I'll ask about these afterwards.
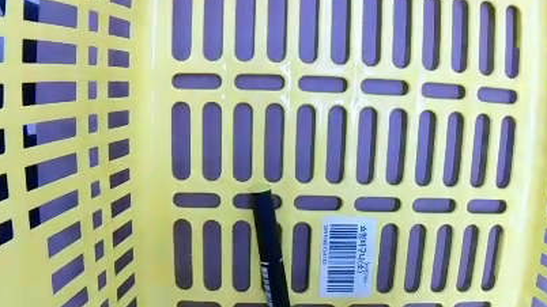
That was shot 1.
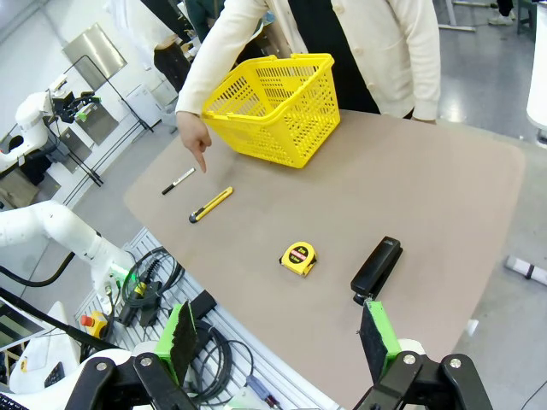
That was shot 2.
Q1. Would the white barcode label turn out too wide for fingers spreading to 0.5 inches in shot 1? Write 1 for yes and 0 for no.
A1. 1

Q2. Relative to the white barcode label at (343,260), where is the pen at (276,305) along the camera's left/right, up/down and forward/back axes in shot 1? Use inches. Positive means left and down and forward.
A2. 1.2, 0.8, -0.3

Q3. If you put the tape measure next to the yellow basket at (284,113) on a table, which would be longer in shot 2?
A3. yellow basket

